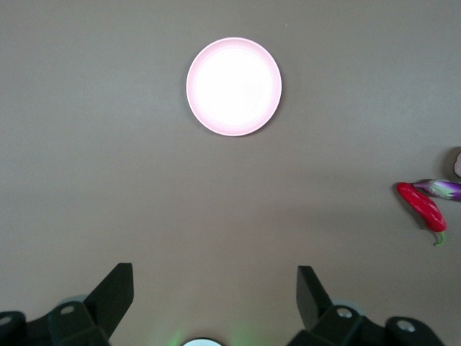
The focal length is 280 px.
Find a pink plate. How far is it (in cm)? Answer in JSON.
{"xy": [234, 81], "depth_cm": 59.7}
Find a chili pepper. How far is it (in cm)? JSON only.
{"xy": [421, 203], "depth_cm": 59.1}
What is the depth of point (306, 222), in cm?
64.1
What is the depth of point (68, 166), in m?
0.651
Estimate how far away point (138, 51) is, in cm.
60.4
